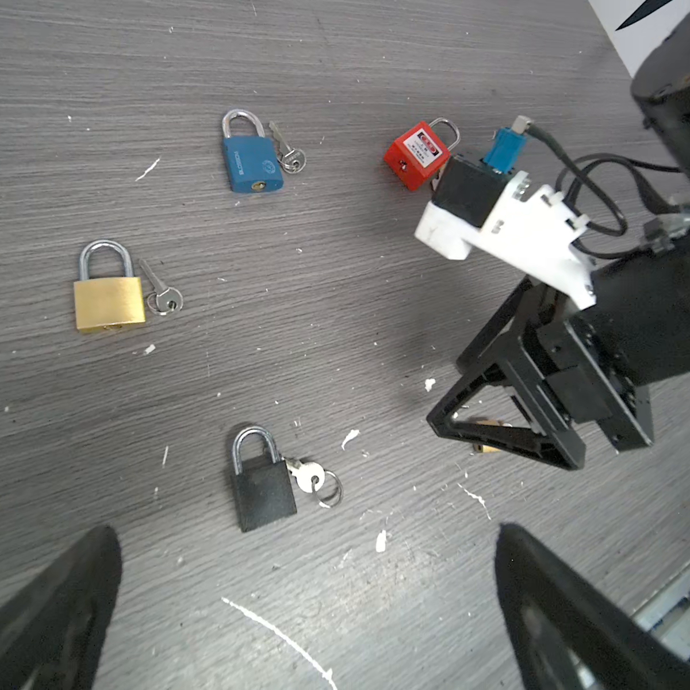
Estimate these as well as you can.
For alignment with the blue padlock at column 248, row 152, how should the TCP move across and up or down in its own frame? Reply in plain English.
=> Aligning the claw with the blue padlock at column 248, row 152 in the end effector's frame takes 0.035 meters to the left and 0.070 meters up.
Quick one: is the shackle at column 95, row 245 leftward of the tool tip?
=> yes
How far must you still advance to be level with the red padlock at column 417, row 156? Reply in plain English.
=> Ignoring sideways offset, the red padlock at column 417, row 156 is ahead of the fingertips along the gripper's pointing direction by 0.286 meters.
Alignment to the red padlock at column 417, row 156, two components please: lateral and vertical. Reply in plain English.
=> Lining up the fingers on the red padlock at column 417, row 156 means moving them 0.099 meters to the right and 0.064 meters up.
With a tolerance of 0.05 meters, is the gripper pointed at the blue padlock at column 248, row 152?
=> no
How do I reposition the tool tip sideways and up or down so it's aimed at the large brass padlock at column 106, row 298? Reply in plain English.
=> Before approaching the large brass padlock at column 106, row 298, the arm must first move 0.109 meters to the left and 0.005 meters up.
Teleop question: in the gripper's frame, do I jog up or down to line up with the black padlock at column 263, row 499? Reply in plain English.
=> For pointing at the black padlock at column 263, row 499, the required vertical shift in gripper coordinates is down.
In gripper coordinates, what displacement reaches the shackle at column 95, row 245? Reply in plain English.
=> The hand-frame displacement from the fingertips to the shackle at column 95, row 245 is 0.121 meters to the left, 0.027 meters up and 0.166 meters forward.
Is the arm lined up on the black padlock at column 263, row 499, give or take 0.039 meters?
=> no
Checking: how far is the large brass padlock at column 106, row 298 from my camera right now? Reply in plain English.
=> Seen from the camera, the large brass padlock at column 106, row 298 lies at a depth of 0.219 meters.
